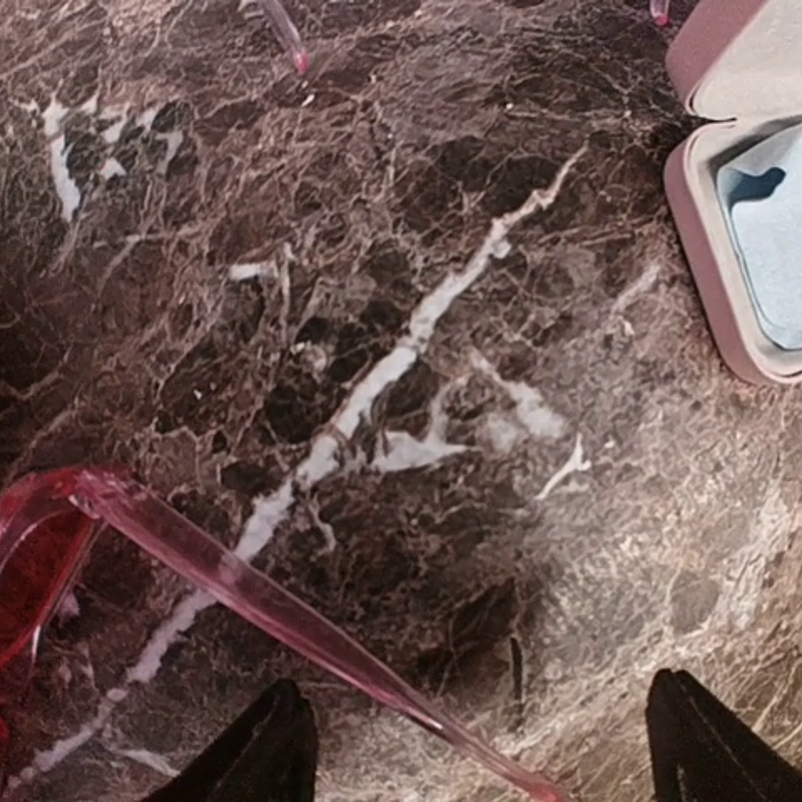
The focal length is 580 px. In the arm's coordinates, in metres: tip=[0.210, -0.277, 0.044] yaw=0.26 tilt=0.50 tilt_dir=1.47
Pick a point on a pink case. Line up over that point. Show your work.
Pink case: pixel (761, 65)
Where the gripper would land: (455, 641)
Offset right in the picture ≈ 0.066 m
Offset up in the picture ≈ 0.129 m
Picture right, in the arm's axes = (cos(yaw), sin(yaw)) = (cos(0.26), sin(0.26)) = (0.966, 0.257)
Picture up, in the arm's axes = (-sin(yaw), cos(yaw)) = (-0.257, 0.966)
Move = offset right * picture right + offset up * picture up = 0.066 * (0.966, 0.257) + 0.129 * (-0.257, 0.966) = (0.031, 0.142) m
Goal = tip + move = (0.210, -0.277) + (0.031, 0.142) = (0.241, -0.135) m
Distance to move = sqrt(0.031^2 + 0.142^2) = 0.145 m
Lined up before the move (within 0.02 m)? 0.145 >= 0.02, so no
